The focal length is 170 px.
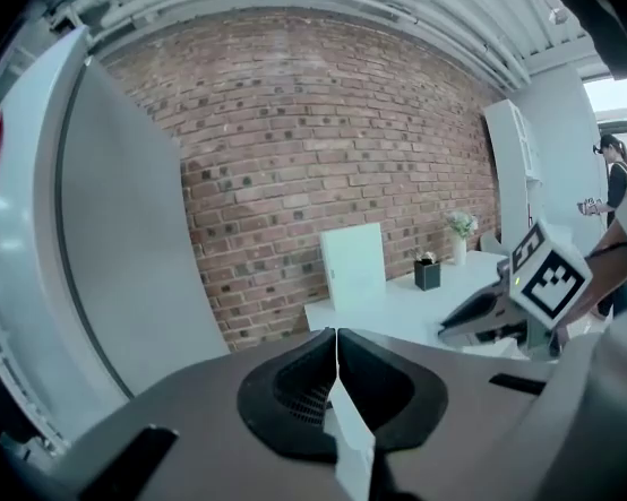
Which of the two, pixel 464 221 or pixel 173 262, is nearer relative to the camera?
pixel 173 262

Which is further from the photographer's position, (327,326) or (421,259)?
(421,259)

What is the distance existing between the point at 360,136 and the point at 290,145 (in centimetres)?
33.9

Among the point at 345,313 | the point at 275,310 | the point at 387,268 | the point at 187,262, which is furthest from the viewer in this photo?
the point at 387,268

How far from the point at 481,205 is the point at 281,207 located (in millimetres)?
1471

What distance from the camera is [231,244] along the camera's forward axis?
2.185ft

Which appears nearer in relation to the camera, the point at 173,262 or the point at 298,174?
the point at 173,262

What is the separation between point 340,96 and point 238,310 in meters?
1.10

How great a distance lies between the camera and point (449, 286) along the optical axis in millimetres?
604

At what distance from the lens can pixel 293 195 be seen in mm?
689

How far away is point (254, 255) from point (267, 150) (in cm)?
43.2

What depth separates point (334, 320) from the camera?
0.60 metres

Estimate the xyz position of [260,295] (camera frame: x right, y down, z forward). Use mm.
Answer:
(-229, 195, 718)

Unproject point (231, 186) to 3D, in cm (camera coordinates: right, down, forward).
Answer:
(-33.1, -25.5, 63.3)

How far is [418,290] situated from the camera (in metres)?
0.66

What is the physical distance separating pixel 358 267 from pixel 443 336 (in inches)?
18.58

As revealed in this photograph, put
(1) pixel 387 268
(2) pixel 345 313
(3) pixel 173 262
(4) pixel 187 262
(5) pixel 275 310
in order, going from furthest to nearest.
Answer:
1. (1) pixel 387 268
2. (5) pixel 275 310
3. (2) pixel 345 313
4. (4) pixel 187 262
5. (3) pixel 173 262

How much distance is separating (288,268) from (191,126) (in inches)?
29.40

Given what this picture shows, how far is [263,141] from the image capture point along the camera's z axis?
2.060ft

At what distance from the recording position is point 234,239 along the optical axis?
26.22 inches

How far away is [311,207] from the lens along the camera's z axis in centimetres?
71.2

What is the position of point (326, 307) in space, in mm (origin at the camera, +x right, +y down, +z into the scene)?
(53, 243, 709)

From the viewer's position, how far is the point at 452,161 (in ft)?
2.72
